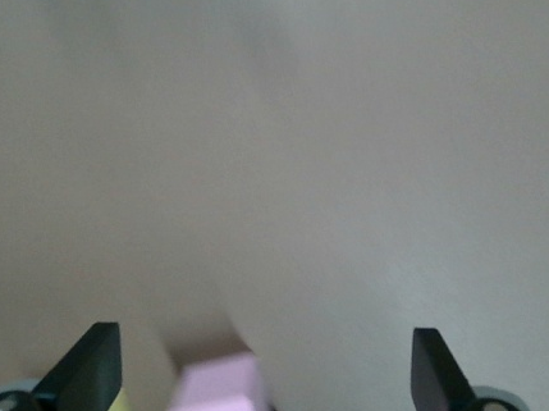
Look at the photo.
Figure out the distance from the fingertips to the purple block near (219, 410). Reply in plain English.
approx 22.7cm
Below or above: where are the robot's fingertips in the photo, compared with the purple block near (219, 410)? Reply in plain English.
The robot's fingertips appear above the purple block near (219, 410) in the photo.
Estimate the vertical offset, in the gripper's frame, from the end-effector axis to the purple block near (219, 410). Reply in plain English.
It's 13.0cm down.
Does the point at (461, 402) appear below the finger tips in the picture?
Yes.
